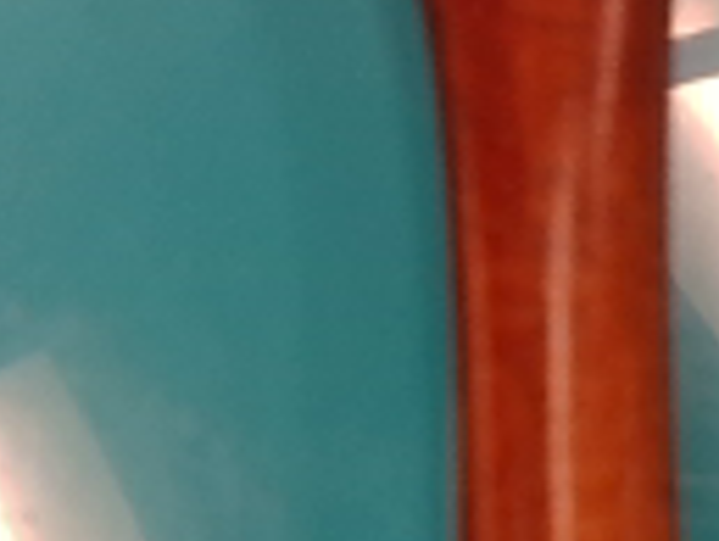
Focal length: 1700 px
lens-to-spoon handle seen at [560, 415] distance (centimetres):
6.8
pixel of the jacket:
Not in view
